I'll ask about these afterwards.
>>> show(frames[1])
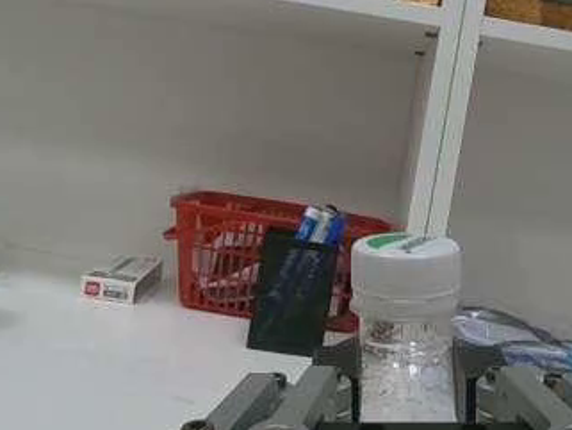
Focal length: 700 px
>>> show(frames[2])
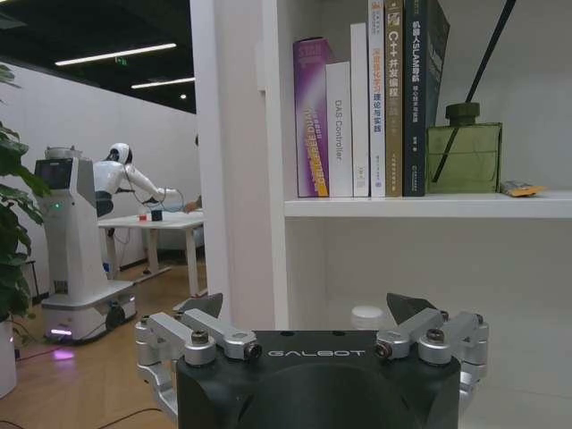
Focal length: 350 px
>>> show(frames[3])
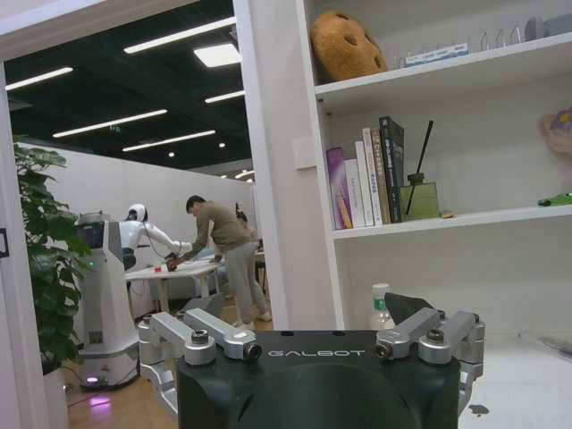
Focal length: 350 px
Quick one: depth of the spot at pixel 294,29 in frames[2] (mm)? 463
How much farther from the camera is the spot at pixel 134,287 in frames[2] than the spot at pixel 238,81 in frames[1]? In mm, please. 2736
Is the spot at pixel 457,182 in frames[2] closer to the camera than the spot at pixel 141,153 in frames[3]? yes
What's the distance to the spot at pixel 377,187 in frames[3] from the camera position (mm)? 852
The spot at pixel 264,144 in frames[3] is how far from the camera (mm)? 1117
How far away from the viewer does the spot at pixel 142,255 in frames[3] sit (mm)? 4462
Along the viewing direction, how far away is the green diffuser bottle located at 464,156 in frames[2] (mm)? 456
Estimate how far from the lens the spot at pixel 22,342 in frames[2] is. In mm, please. 2488
